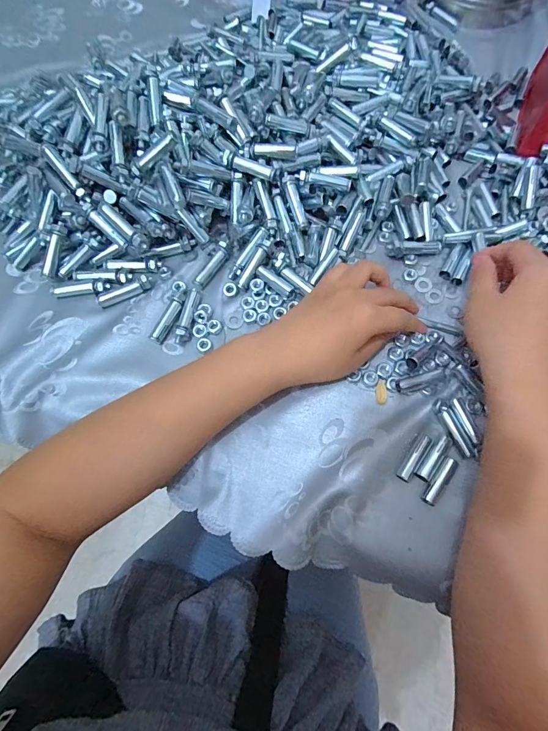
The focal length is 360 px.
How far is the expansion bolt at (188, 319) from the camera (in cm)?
32.5
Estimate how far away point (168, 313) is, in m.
0.32
